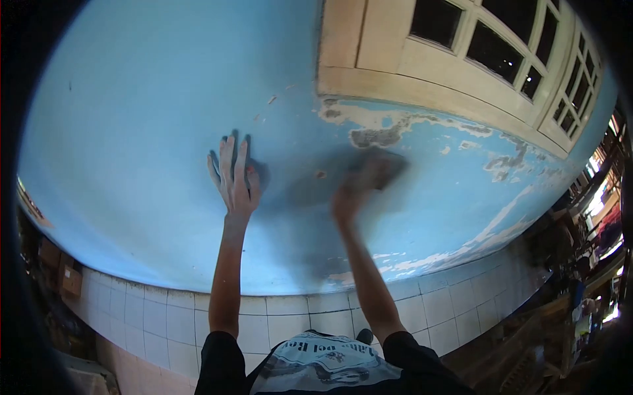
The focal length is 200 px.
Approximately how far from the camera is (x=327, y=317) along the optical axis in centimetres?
131.8

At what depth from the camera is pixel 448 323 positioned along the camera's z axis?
4.138 feet

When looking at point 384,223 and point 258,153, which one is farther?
point 384,223

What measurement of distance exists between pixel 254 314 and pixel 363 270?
1241 mm

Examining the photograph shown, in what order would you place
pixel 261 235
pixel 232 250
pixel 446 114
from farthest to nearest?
1. pixel 261 235
2. pixel 232 250
3. pixel 446 114

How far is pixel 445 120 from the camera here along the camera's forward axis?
0.303m

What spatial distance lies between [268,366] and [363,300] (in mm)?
240

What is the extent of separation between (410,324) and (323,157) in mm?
1514

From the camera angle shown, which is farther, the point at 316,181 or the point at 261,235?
the point at 261,235

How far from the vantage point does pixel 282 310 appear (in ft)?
4.191

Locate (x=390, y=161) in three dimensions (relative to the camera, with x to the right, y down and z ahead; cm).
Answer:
(12.2, -7.7, 37.3)

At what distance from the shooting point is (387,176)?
15.78 inches

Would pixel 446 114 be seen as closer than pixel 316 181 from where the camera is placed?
Yes

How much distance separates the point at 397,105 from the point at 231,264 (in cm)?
40.4

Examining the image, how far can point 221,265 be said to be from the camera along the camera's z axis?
337 mm

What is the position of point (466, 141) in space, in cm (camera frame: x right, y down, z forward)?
(30.0, -13.2, 34.9)

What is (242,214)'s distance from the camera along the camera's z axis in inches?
13.90

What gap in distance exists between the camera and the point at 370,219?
0.537 metres

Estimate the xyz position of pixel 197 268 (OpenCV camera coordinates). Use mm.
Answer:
(-920, 468, 1163)

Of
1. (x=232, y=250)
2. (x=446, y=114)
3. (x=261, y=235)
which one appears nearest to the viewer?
(x=446, y=114)

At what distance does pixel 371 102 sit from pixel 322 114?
77mm

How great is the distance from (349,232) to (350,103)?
24.2 centimetres

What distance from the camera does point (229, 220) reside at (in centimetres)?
35.6
